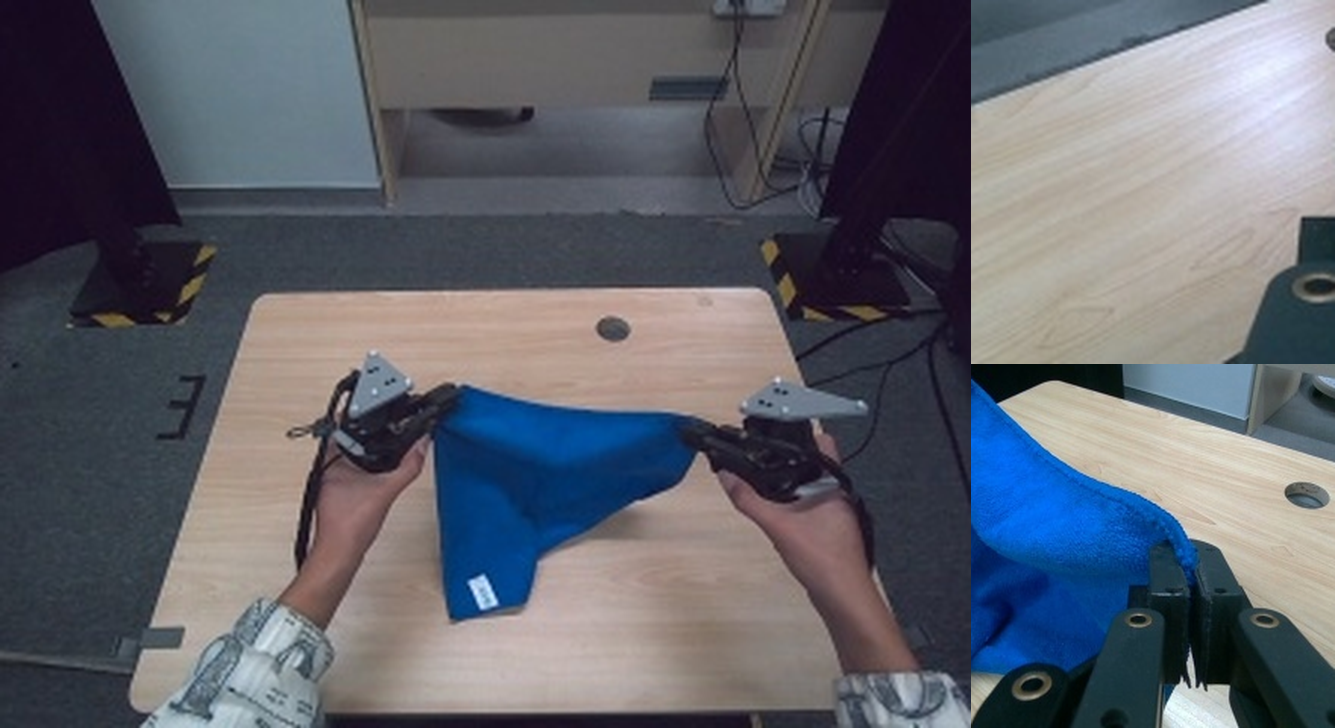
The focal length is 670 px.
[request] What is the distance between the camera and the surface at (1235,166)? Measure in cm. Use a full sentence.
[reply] The distance from the camera to the surface at (1235,166) is 36.1 centimetres.
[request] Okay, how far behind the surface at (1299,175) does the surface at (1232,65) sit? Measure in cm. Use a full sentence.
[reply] Subtracting the depth of the surface at (1299,175) from that of the surface at (1232,65) gives 8.5 centimetres.
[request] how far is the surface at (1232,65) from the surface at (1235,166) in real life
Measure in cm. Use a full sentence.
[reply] Going straight from the surface at (1235,166) to the surface at (1232,65) covers 9.9 centimetres.
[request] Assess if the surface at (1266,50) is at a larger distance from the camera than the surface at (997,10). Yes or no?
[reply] No.
